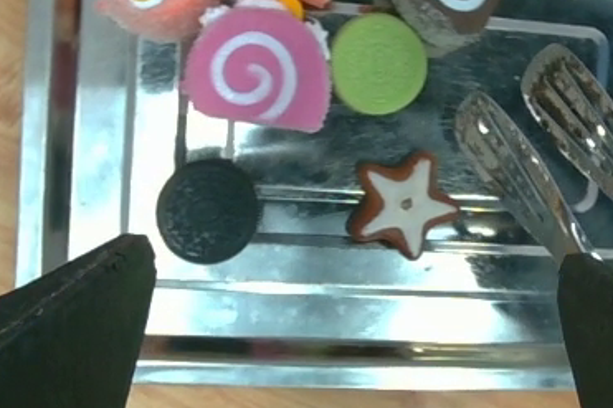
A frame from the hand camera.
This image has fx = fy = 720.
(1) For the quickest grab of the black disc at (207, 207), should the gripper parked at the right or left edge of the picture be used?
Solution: Left.
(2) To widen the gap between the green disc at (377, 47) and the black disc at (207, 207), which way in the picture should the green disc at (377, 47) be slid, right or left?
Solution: Right.
